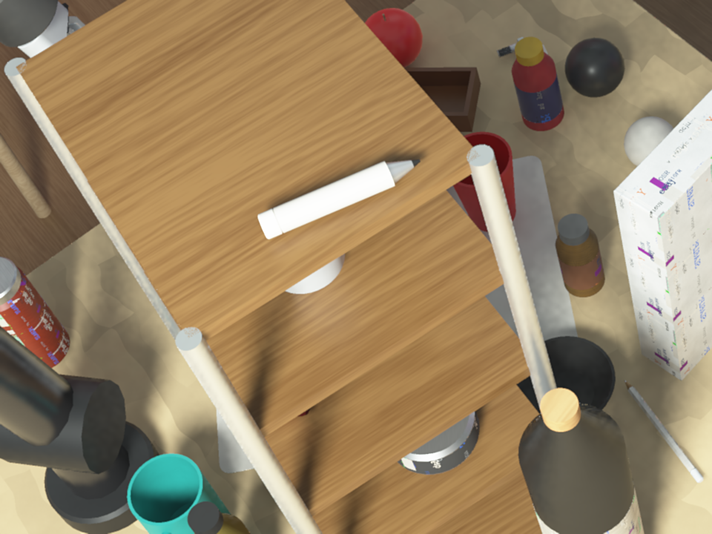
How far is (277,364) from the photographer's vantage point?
1198 millimetres

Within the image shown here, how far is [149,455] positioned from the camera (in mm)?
1652

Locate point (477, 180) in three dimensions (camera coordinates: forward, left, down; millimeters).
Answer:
(1094, -82, -58)

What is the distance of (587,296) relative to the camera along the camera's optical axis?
1673mm

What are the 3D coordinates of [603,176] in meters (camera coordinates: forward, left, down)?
(1.753, -0.268, -0.099)

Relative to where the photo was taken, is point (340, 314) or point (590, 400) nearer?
point (340, 314)

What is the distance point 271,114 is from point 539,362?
1.030 ft

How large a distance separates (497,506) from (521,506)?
2.4cm

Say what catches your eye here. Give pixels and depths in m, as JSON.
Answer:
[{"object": "ball", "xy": [595, 67], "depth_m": 1.762}]

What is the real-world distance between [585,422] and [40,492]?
672mm

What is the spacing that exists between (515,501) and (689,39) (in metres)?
1.472

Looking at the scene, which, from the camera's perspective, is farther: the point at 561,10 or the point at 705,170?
the point at 561,10

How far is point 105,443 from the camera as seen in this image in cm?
156.3

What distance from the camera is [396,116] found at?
44.04 inches

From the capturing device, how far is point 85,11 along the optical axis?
10.524ft

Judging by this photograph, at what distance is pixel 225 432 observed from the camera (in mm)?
1686

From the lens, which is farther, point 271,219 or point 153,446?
point 153,446

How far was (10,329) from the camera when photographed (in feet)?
5.591
